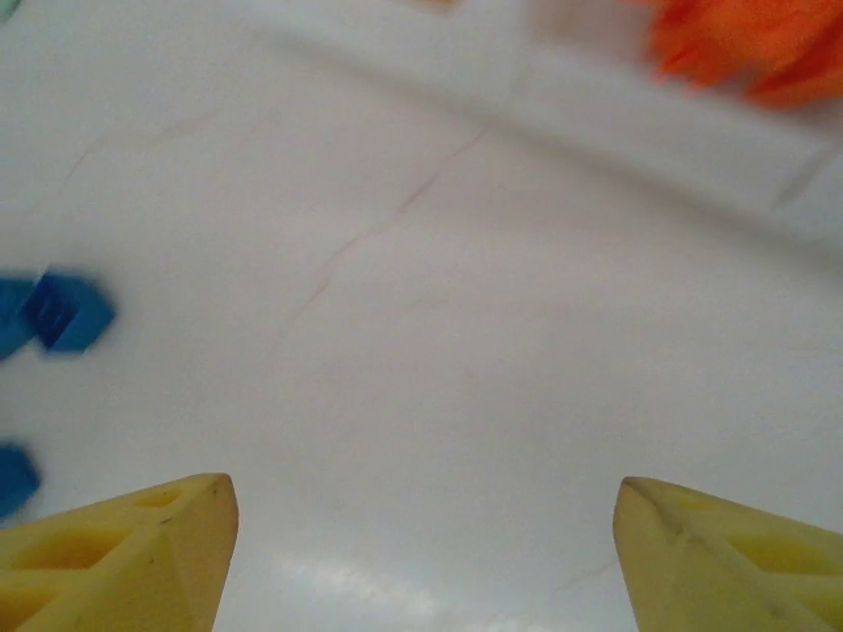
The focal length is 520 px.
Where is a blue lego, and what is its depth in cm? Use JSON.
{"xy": [69, 312], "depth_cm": 25.2}
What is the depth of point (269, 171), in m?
0.245
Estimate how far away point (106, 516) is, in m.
0.074
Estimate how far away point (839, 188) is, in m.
0.141
